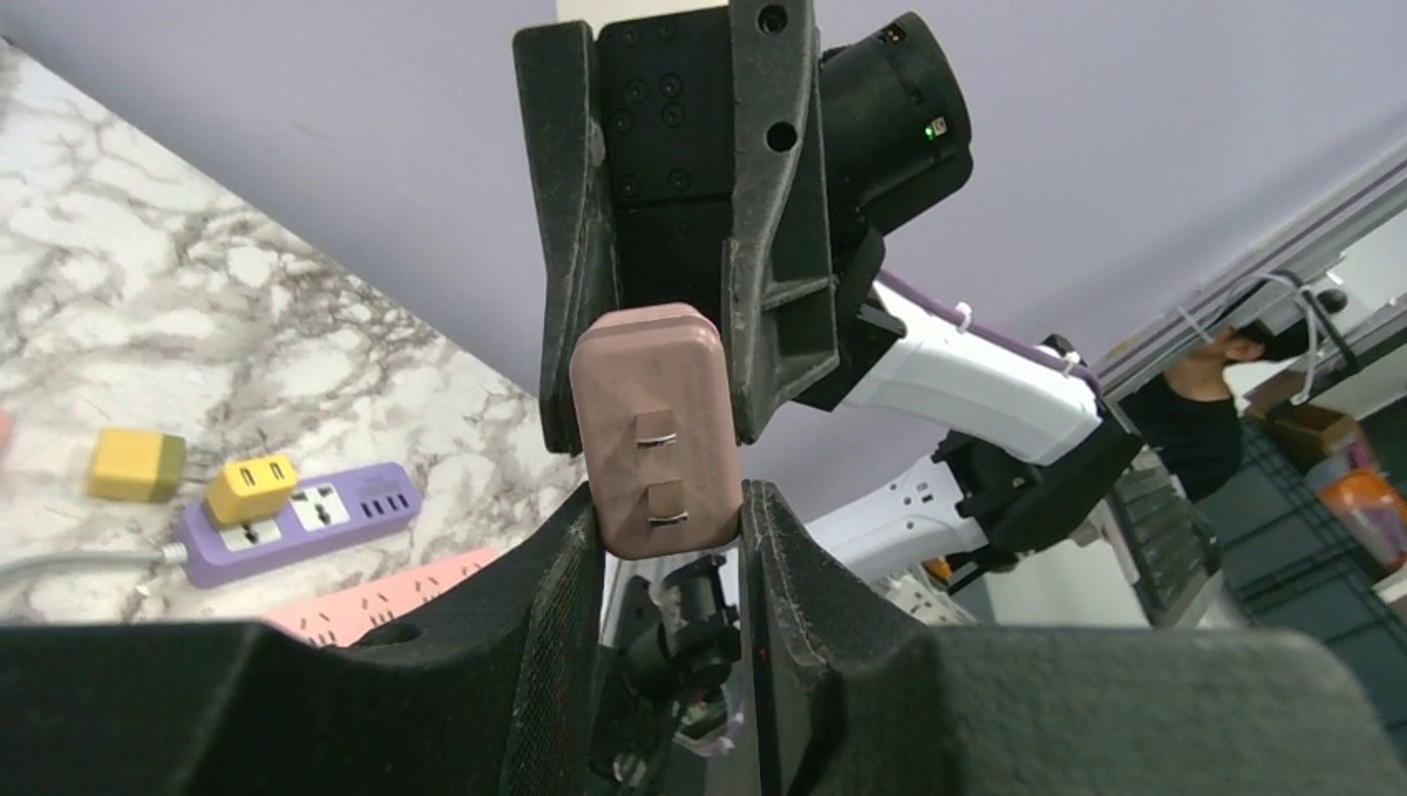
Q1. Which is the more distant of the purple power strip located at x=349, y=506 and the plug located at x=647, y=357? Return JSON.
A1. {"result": "purple power strip"}

